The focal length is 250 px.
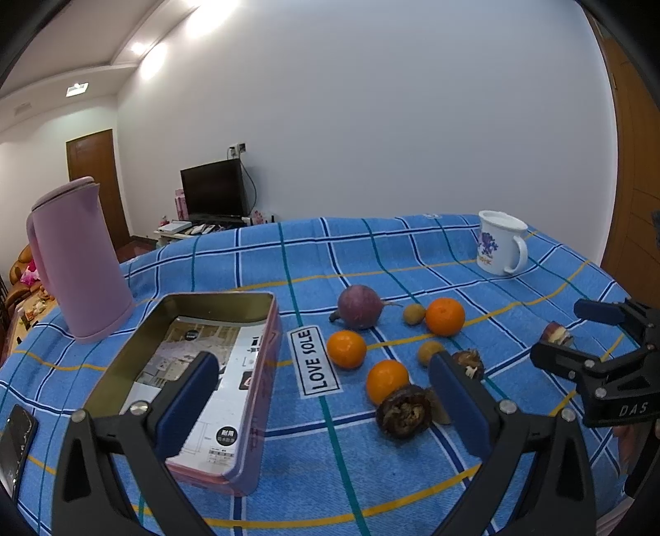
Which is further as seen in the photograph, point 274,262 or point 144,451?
point 274,262

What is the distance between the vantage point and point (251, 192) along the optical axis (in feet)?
5.813

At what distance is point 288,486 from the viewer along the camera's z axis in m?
0.132

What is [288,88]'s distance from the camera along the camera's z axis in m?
1.269

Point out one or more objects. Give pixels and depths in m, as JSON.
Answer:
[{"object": "open pink tin", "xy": [230, 405], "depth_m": 0.192}]

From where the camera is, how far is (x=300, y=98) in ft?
4.189

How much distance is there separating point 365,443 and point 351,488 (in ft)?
0.127

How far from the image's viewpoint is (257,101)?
1403 mm

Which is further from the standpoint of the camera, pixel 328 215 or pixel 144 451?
pixel 328 215

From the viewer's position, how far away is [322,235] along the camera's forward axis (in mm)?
434

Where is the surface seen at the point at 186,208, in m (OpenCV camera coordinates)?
(-1.314, -0.702, 2.091)

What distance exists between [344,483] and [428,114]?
1442mm

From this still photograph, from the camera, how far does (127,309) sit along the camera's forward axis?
12.23 inches

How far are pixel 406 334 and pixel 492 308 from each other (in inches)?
5.60

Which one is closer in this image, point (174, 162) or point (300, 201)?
point (300, 201)

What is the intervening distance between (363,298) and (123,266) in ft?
1.549

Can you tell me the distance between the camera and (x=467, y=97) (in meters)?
0.859

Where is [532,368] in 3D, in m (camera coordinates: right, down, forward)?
(0.226, 0.094, 0.190)
